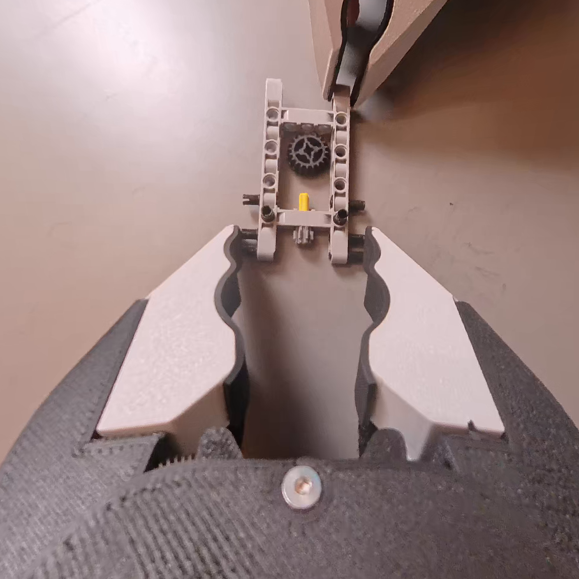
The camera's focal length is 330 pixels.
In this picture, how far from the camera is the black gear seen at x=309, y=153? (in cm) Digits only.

15.5

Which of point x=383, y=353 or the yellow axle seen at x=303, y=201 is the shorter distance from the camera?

point x=383, y=353

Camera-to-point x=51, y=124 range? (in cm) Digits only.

16.3

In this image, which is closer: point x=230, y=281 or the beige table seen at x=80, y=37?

point x=230, y=281

